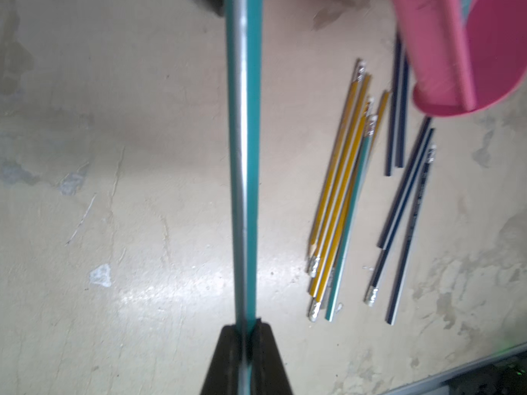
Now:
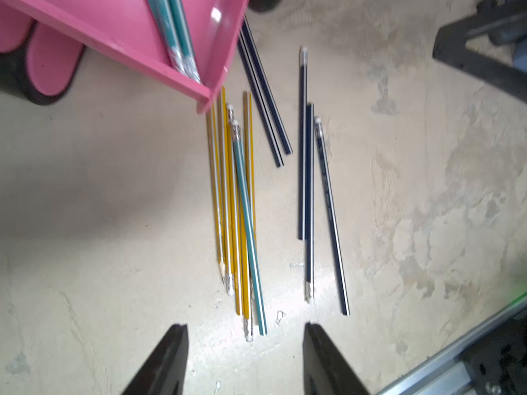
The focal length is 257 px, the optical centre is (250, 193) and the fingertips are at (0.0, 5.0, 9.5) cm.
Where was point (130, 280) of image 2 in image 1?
[229, 230]
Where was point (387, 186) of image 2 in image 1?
[456, 228]
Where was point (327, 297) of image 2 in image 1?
[379, 304]
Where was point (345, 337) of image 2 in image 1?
[380, 342]
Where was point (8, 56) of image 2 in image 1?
out of view
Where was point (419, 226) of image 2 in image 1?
[464, 270]
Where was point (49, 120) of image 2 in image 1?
[202, 32]
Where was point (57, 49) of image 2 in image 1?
out of view
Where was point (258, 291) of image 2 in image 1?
[336, 281]
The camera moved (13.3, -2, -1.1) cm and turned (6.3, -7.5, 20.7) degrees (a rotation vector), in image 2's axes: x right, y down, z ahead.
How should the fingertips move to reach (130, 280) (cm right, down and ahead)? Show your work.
Match in image 1: (229, 230)
Lens distortion: small
Without the rotation = (229, 230) rotated by (-6.3, 7.5, -20.7) degrees = (282, 258)
Shift in x = 282 - 130 = 152 px
Pixels from centre = 282 - 250 = 32 px
Depth = (focal length × move right - pixels from centre × move ahead) / shift = (257 × 13.3 - 32 × (-1.1)) / 152 = (3418.1 - (-35.2)) / 152 = 3453.3 / 152 = 22.7 cm
Right of the camera ≈ -10.6 cm
Down from the camera ≈ 7.3 cm
Offset = (right, down, depth) - fingertips = (-10.6, 7.3, 22.7) - (0.0, 5.0, 9.5) = (-10.6, 2.3, 13.2) cm
Would the fingertips close on that exact spot? no
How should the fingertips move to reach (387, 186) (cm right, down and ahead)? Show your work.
Match in image 1: (456, 228)
Lens distortion: small
Without the rotation = (456, 228) rotated by (-6.3, 7.5, -20.7) degrees = (523, 170)
Shift in x = 523 - 387 = 136 px
Pixels from centre = 523 - 250 = 273 px
Depth = (focal length × move right - pixels from centre × move ahead) / shift = (257 × 13.3 - 273 × (-1.1)) / 136 = (3418.1 - (-300.3)) / 136 = 3718.4 / 136 = 27.3 cm
Right of the camera ≈ 14.6 cm
Down from the camera ≈ -0.6 cm
Offset = (right, down, depth) - fingertips = (14.6, -0.6, 27.3) - (0.0, 5.0, 9.5) = (14.6, -5.6, 17.8) cm
Would the fingertips close on that exact spot? no
